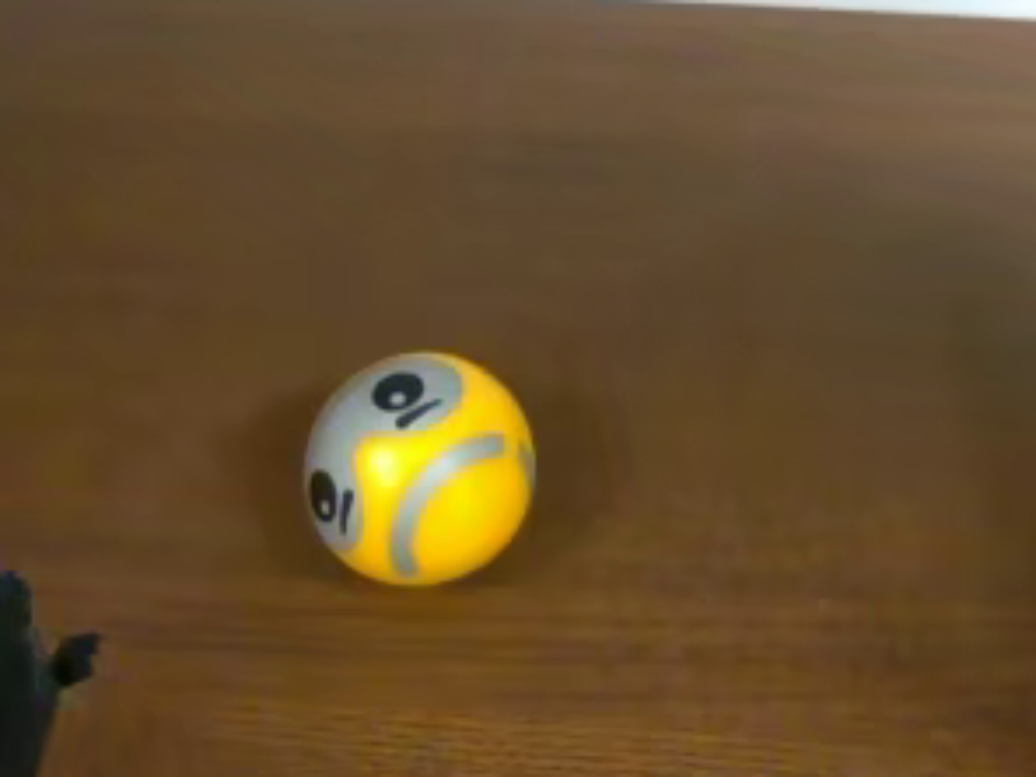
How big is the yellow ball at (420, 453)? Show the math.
Physical size ≈ 5.6 cm
Endpoints: (420, 355), (420, 582)
Apparent size = 582 − 355 = 227 px
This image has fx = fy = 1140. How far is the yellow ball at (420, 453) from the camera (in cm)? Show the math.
Depth = focal length × physical size ÷ apparent size = 1140 × 5.6 ÷ 227 = 28.1 cm
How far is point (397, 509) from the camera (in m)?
0.273
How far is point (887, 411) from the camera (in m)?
0.358
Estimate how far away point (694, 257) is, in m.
0.423
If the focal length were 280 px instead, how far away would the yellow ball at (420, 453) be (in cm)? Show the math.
Depth = focal length × physical size ÷ apparent size = 280 × 5.6 ÷ 227 = 6.9 cm
